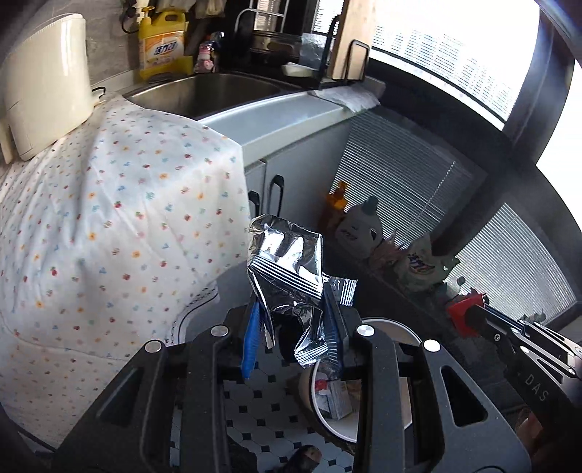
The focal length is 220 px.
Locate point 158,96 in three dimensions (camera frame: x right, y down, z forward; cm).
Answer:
(-33.9, -35.1, 42.0)

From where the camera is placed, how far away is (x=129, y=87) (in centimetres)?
40.3

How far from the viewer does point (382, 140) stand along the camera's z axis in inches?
24.66

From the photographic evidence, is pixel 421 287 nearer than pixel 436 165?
No

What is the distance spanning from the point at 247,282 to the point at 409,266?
0.54m

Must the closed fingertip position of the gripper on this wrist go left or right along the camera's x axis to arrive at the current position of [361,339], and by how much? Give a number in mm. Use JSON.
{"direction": "right", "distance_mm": 26}

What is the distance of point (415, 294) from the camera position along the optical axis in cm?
76.4

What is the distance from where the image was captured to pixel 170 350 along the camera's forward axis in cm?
6.8

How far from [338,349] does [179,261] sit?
211mm

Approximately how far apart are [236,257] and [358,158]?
58.6cm

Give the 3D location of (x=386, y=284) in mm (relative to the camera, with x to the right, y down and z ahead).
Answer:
(368, 196, 787)

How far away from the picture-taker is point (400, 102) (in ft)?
1.66

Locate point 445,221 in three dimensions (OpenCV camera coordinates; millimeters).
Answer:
(528, -40, 633)

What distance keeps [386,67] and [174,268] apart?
0.70 m

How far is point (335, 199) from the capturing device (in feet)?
2.56

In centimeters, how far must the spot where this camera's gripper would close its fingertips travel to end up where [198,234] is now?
15.3

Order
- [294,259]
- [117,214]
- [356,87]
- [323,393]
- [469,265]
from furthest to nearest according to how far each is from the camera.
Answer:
[469,265], [356,87], [323,393], [117,214], [294,259]

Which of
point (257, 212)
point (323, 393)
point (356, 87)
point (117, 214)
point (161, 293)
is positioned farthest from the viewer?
point (356, 87)

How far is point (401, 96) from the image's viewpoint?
1.621ft

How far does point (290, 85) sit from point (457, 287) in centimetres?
83.8

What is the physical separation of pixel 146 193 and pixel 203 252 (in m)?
0.11

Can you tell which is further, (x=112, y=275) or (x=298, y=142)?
(x=298, y=142)

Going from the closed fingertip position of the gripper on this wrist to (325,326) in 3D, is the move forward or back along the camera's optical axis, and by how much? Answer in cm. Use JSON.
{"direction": "back", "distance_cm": 3.0}

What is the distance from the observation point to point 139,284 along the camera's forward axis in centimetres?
18.6

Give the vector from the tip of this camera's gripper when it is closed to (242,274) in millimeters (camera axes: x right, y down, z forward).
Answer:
(-111, 61, 372)

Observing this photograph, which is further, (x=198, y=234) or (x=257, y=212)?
(x=257, y=212)

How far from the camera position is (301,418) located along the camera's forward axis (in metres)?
0.72
